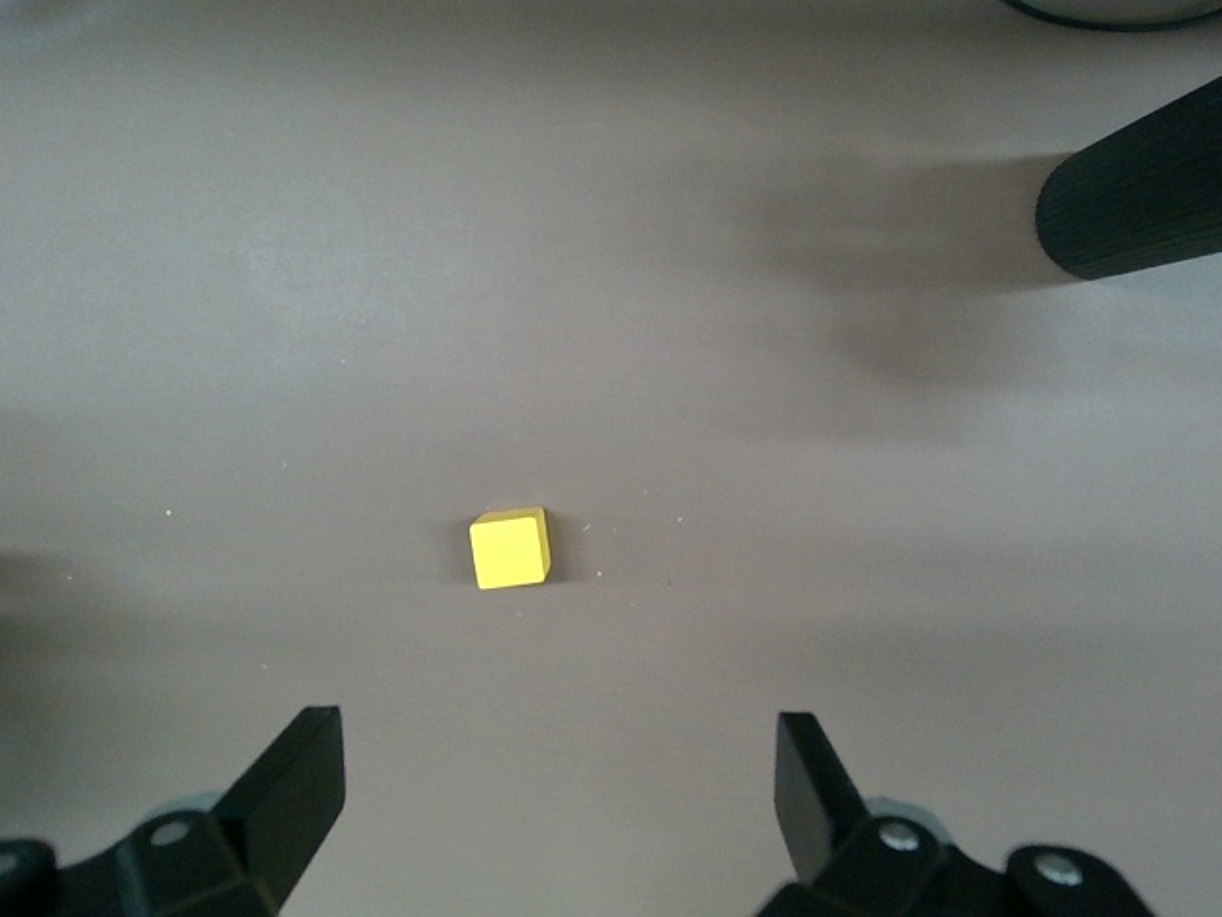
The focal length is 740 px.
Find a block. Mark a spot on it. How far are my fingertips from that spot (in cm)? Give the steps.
Where the fingertips would meet: pixel (567, 730), depth ≈ 16.4 cm
Block: pixel (508, 551), depth ≈ 53.6 cm
Forward = object depth − fingertip depth = 53.6 − 16.4 = 37.2 cm
Right of the fingertips ≈ -6.7 cm
Down from the fingertips ≈ 0.5 cm
Straight-line distance = √(forward² + right² + down²) = √(37.2² + (-6.7)² + 0.5²) = 37.8 cm
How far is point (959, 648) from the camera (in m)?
0.59
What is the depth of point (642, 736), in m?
0.61
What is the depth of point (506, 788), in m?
0.61
